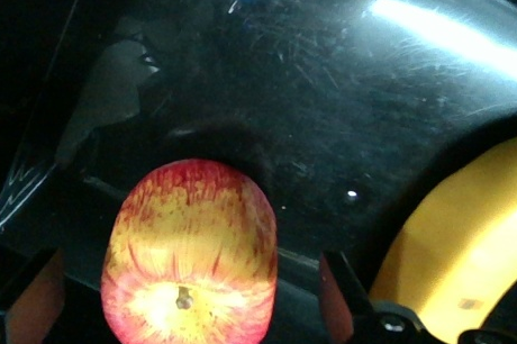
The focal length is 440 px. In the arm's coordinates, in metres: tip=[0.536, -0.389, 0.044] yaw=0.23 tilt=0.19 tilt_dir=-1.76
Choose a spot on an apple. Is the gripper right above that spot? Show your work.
Apple: at (189, 275)
Going straight down, the gripper lands at: (190, 275)
Gap right in the image ≈ 0.003 m
Gap up in the image ≈ 0.014 m
Image right, in the arm's axes = (cos(yaw), sin(yaw)) = (cos(0.23), sin(0.23)) = (0.974, 0.228)
Image up, in the arm's axes = (-sin(yaw), cos(yaw)) = (-0.228, 0.974)
Move = gap right × image right + gap up × image up = 0.003 × (0.974, 0.228) + 0.014 × (-0.228, 0.974) = (0.000, 0.014) m
New position = tip + move = (0.536, -0.389) + (0.000, 0.014) = (0.536, -0.375) m
Distance to move = √(0.000² + 0.014²) = 0.014 m
Lined up (within 0.02 m)? 0.014 < 0.02, so yes
